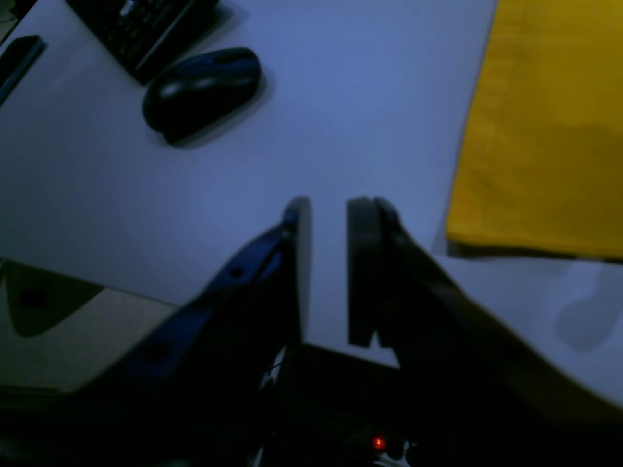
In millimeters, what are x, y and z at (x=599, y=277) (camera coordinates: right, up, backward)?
(142, -22, -162)

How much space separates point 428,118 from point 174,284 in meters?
0.21

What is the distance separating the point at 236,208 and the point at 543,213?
20.1cm

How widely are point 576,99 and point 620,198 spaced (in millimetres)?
69

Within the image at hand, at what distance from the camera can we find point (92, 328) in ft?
3.86

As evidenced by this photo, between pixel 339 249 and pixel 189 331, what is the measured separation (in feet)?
0.52

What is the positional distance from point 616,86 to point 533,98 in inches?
1.75

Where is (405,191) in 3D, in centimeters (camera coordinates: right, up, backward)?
(6.0, 2.7, -22.0)

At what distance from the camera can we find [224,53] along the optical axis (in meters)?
0.32

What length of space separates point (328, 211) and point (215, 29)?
0.926 feet

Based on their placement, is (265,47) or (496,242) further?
(265,47)

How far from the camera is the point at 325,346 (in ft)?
0.65

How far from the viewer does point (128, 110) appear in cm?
37.5

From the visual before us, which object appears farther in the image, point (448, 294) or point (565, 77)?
point (565, 77)

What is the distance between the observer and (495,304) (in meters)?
0.17

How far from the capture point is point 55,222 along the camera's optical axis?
33.6cm

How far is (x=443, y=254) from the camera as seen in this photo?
0.20 metres

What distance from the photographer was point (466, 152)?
21.0 cm

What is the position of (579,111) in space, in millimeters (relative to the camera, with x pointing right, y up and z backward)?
(159, 72, -196)

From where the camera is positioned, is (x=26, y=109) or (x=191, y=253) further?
(x=26, y=109)

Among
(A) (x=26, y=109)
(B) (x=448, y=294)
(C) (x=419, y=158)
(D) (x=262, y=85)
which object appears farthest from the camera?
(A) (x=26, y=109)

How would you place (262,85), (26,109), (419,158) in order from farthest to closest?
(26,109) > (262,85) > (419,158)

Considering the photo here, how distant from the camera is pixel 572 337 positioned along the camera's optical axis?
157mm
